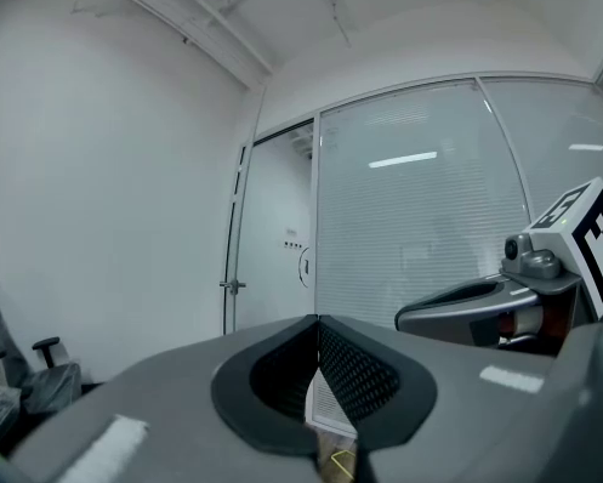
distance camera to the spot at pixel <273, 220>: 4 feet
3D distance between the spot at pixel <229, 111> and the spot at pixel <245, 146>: 2 feet
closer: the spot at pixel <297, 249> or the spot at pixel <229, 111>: the spot at pixel <297, 249>
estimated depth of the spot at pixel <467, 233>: 2 feet
